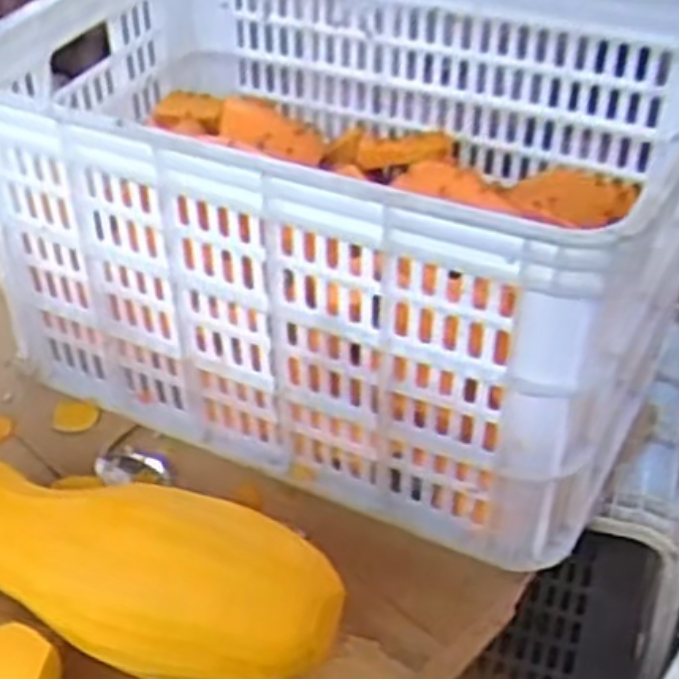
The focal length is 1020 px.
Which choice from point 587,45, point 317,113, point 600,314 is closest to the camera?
point 600,314

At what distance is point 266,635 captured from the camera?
0.567 m

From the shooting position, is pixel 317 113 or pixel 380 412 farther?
pixel 317 113

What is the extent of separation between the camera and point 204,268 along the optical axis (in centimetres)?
67.0

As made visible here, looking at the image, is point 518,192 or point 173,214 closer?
point 173,214

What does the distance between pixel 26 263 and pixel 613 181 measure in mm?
436

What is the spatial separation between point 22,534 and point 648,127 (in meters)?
0.509

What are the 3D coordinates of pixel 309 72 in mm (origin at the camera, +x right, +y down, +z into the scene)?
(-26, -217, 846)

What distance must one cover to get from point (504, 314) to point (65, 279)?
0.341 meters

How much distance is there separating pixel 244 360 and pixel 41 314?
0.182 metres

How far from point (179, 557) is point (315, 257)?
19.5 centimetres

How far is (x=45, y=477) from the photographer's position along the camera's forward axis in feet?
2.541

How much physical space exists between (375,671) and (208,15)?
1.776 feet

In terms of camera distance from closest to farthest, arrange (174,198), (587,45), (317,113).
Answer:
(174,198), (587,45), (317,113)

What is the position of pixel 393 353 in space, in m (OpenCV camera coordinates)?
(0.032, 0.009, 0.623)

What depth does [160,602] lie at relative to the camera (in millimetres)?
569

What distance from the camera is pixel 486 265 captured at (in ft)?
1.819

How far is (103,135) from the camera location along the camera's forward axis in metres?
0.621

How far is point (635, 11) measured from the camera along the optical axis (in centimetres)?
68.8

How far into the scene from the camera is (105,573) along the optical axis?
58.2 cm

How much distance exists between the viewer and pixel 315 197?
1.902 ft

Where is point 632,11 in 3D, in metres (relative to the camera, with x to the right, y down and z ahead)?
(0.185, -0.209, 0.688)

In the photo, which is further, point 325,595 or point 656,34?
point 656,34
